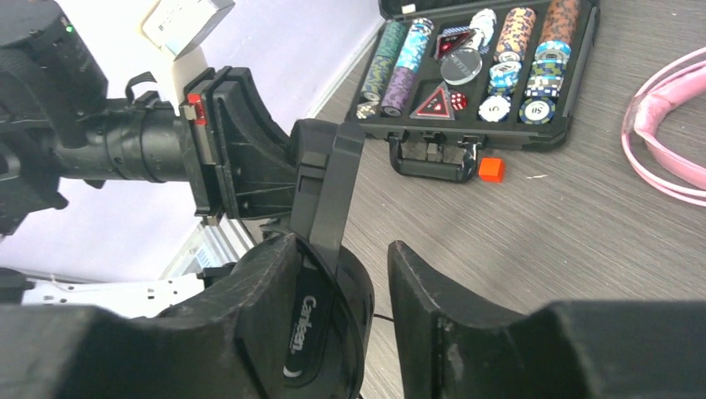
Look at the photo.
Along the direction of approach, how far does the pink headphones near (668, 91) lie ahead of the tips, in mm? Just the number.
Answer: 253
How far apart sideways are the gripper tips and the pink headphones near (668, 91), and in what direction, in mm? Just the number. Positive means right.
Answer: 345
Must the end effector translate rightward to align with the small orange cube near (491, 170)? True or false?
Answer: True
